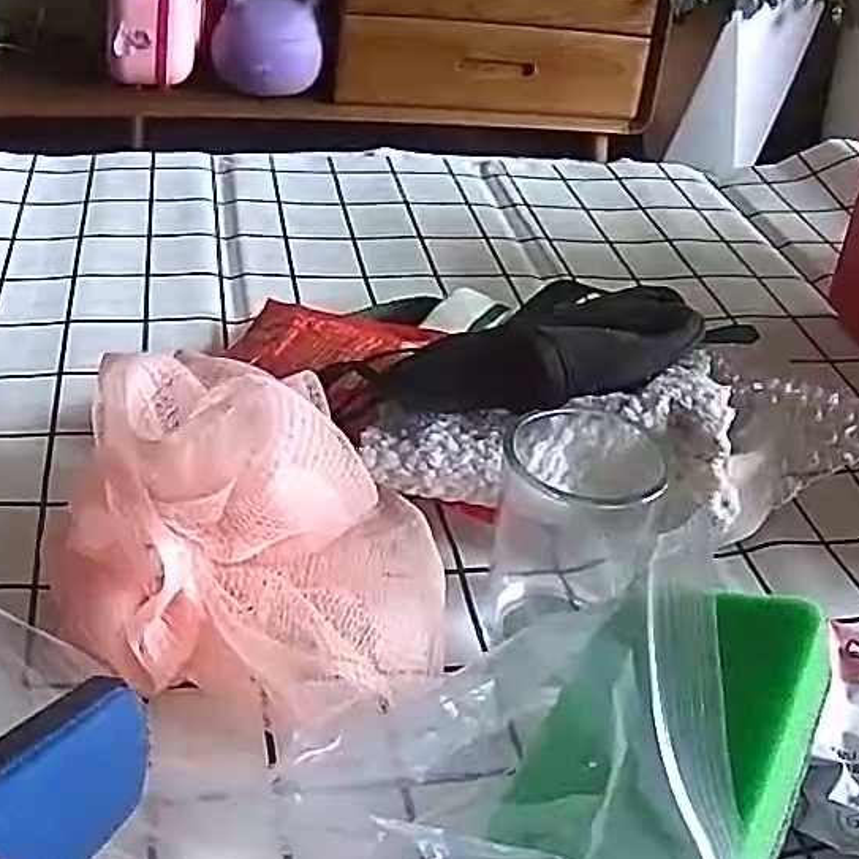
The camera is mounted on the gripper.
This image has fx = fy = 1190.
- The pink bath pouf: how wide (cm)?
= 12.1
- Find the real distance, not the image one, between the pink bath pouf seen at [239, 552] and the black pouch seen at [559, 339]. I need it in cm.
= 11.7
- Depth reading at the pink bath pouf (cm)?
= 32.9
